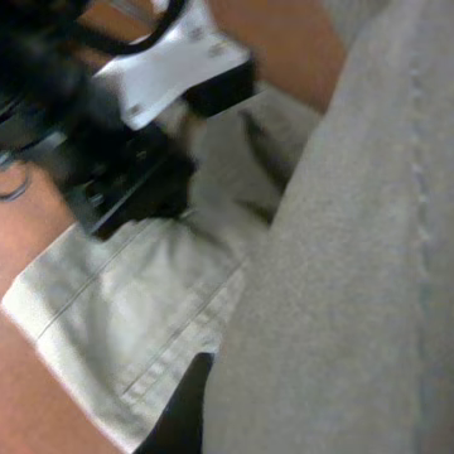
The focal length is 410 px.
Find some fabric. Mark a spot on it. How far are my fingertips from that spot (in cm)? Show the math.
Where the fingertips would meet: pixel (222, 375), depth ≈ 9.5 cm
Fabric: pixel (119, 304), depth ≈ 30.1 cm
Forward = object depth − fingertip depth = 30.1 − 9.5 = 20.6 cm
Right of the fingertips ≈ -7.7 cm
Down from the fingertips ≈ 2.3 cm
Straight-line distance = √(forward² + right² + down²) = √(20.6² + (-7.7)² + 2.3²) = 22.1 cm
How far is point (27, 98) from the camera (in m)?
0.164
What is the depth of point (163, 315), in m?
0.301
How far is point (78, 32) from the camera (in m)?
0.173
